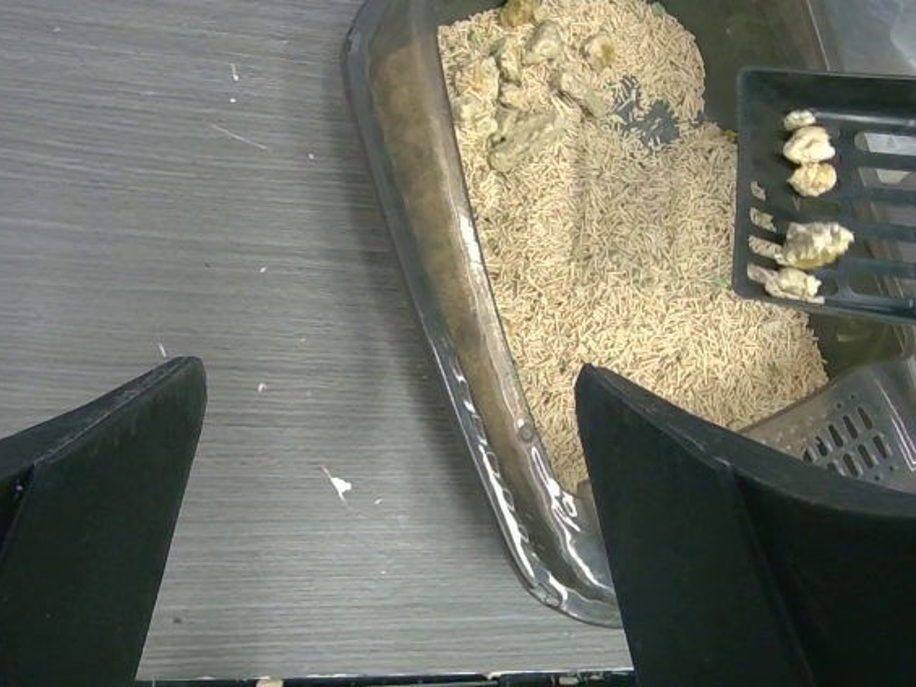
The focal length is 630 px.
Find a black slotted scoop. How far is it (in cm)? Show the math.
Location: (863, 110)
Edges: (823, 311), (830, 73)
Size in the image = √((830 − 823)² + (311 − 73)²) = 238 px
Actual size ≈ 9.1 cm
Depth = focal length × actual size ÷ size in the image = 630 × 9.1 ÷ 238 = 24.1 cm
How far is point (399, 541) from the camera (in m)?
0.347
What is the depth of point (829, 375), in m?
0.384
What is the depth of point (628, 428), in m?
0.115
